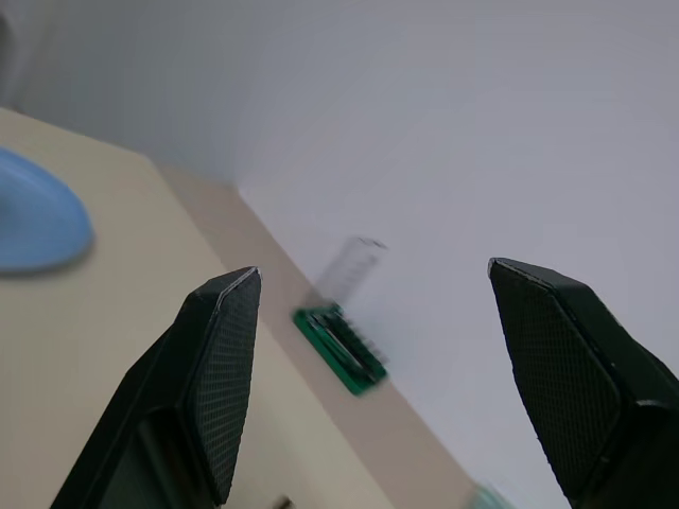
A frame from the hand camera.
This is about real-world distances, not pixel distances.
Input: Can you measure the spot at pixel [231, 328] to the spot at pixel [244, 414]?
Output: 2.1cm.
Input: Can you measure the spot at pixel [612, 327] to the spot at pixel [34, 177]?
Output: 51.9cm.
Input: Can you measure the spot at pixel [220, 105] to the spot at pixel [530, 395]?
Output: 89.8cm.
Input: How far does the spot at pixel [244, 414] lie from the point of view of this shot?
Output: 8.5cm.
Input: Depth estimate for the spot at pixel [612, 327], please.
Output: 6.6cm.
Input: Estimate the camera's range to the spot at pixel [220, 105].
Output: 86.8cm.
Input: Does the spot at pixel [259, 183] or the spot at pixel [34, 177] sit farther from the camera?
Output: The spot at pixel [259, 183].
